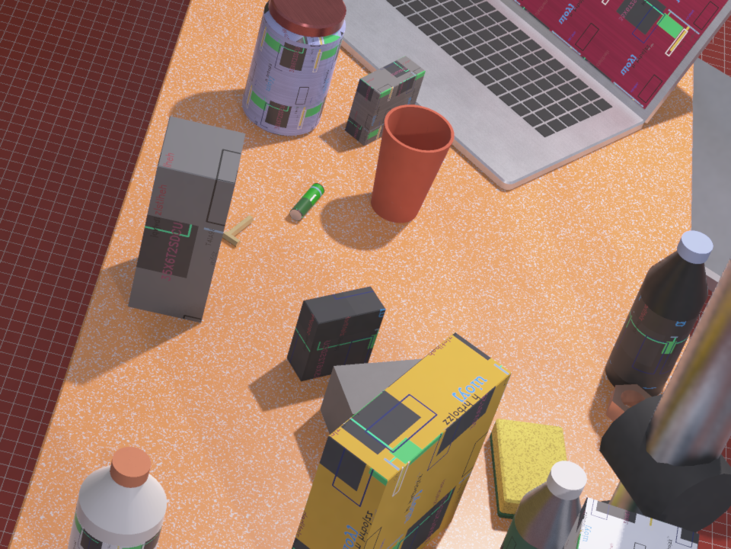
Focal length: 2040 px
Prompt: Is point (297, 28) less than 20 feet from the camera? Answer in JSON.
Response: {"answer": true}

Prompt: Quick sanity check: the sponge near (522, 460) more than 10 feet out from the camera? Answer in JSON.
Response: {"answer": false}

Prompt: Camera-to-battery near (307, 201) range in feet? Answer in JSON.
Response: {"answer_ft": 6.6}

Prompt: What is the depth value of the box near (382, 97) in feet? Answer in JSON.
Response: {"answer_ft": 6.9}

